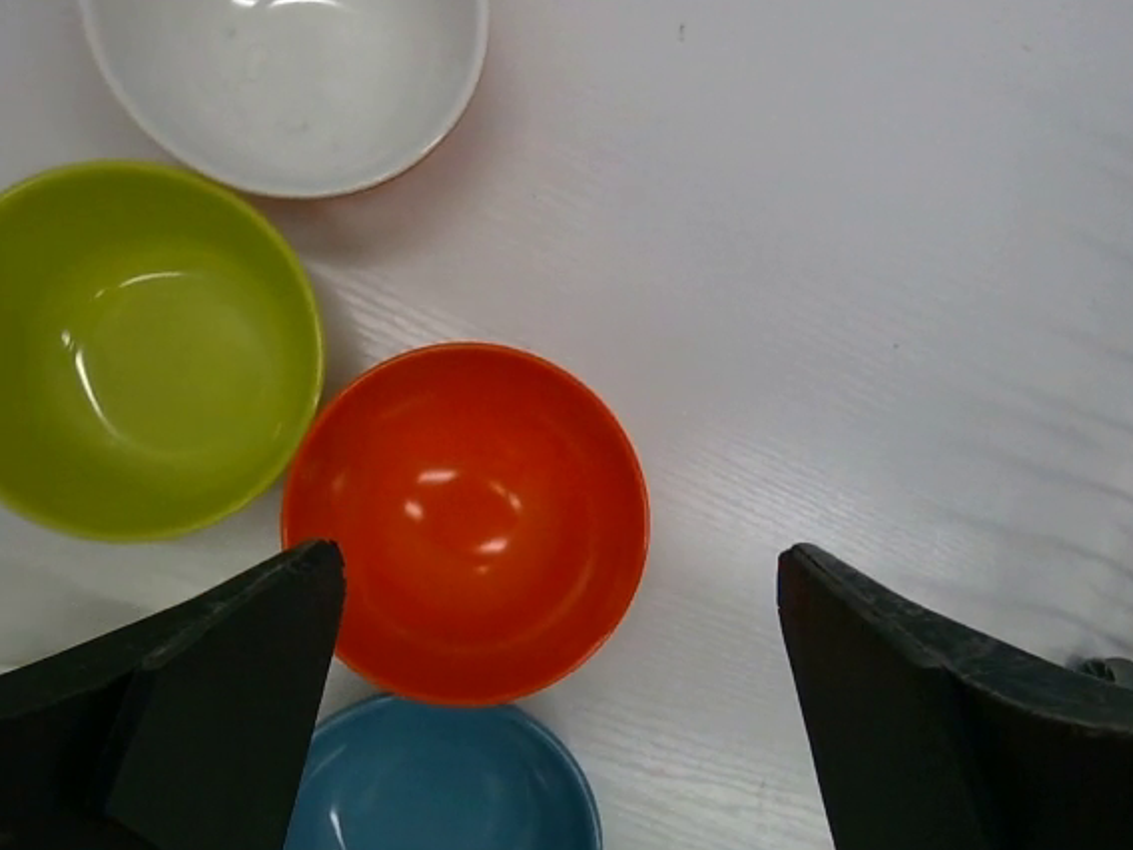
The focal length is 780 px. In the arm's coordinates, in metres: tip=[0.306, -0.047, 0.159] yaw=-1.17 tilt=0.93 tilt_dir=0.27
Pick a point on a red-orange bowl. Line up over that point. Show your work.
Red-orange bowl: at (473, 479)
Spot straight below the gripper: (517, 533)
Offset right in the image ≈ -0.016 m
Offset up in the image ≈ 0.020 m
Image right, in the arm's axes = (cos(yaw), sin(yaw)) = (cos(-1.17), sin(-1.17)) = (0.390, -0.921)
Image up, in the arm's axes = (-sin(yaw), cos(yaw)) = (0.921, 0.390)
Move = offset right × image right + offset up × image up = -0.016 × (0.390, -0.921) + 0.020 × (0.921, 0.390) = (0.012, 0.023) m
New position = tip + move = (0.306, -0.047) + (0.012, 0.023) = (0.318, -0.024) m
Distance to move = √(0.012² + 0.023²) = 0.026 m
Lined up before the move (within 0.02 m)? 0.026 ≥ 0.02, so no
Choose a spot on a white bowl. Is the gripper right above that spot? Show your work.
White bowl: at (288, 90)
Spot straight below the gripper: (517, 533)
Offset right in the image ≈ -0.079 m
Offset up in the image ≈ 0.156 m
Image right, in the arm's axes = (cos(yaw), sin(yaw)) = (cos(-1.17), sin(-1.17)) = (0.390, -0.921)
Image up, in the arm's axes = (-sin(yaw), cos(yaw)) = (0.921, 0.390)
Move = offset right × image right + offset up × image up = -0.079 × (0.390, -0.921) + 0.156 × (0.921, 0.390) = (0.113, 0.134) m
New position = tip + move = (0.306, -0.047) + (0.113, 0.134) = (0.419, 0.087) m
Distance to move = √(0.113² + 0.134²) = 0.175 m
Lined up (within 0.02 m)? 0.175 ≥ 0.02, so no
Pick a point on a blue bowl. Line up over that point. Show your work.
Blue bowl: at (441, 825)
Spot straight below the gripper: (517, 533)
Offset right in the image ≈ -0.028 m
Offset up in the image ≈ -0.110 m
Image right, in the arm's axes = (cos(yaw), sin(yaw)) = (cos(-1.17), sin(-1.17)) = (0.390, -0.921)
Image up, in the arm's axes = (-sin(yaw), cos(yaw)) = (0.921, 0.390)
Move = offset right × image right + offset up × image up = -0.028 × (0.390, -0.921) + (-0.110) × (0.921, 0.390) = (-0.112, -0.017) m
New position = tip + move = (0.306, -0.047) + (-0.112, -0.017) = (0.194, -0.064) m
Distance to move = √((-0.112)² + (-0.017)²) = 0.113 m
Lined up before the move (within 0.02 m)? 0.113 ≥ 0.02, so no
